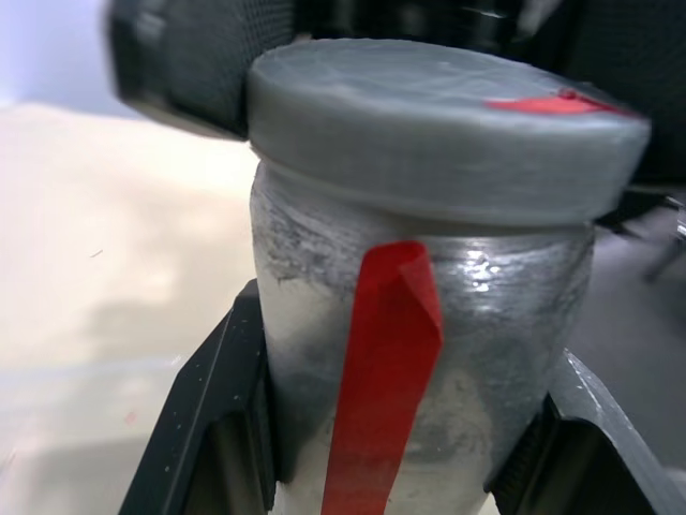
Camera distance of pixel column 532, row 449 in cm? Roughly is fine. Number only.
6

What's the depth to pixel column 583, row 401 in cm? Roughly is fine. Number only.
6

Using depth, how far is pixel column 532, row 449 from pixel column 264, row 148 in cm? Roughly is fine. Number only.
6

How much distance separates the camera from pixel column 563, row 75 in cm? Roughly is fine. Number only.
7

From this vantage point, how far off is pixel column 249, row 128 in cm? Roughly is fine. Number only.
6

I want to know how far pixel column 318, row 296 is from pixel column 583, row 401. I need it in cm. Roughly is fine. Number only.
4

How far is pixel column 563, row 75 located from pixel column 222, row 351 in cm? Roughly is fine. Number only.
7

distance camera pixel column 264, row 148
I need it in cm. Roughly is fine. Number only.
6

